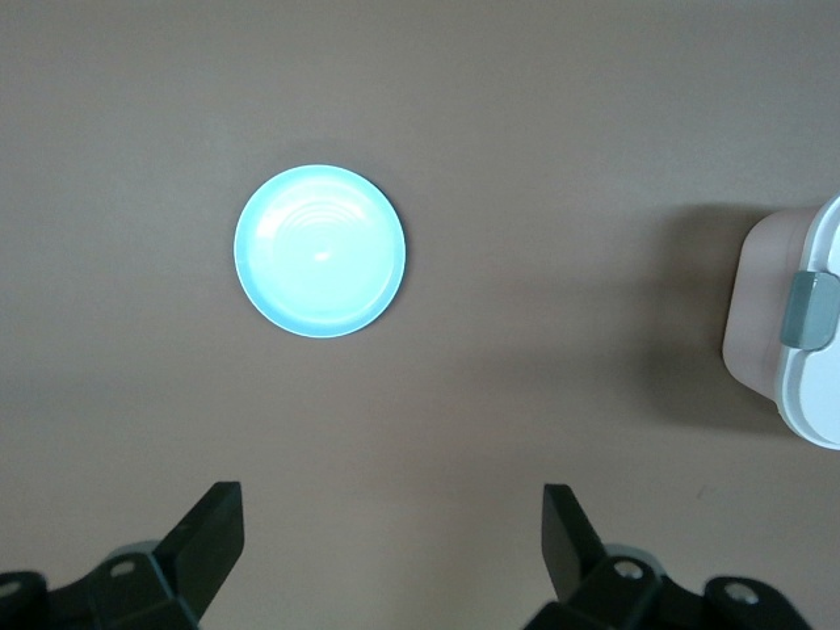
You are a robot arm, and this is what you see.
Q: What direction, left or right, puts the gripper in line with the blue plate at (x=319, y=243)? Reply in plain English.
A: That's left.
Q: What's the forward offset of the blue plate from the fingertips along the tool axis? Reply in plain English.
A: Close to 40.6 cm.
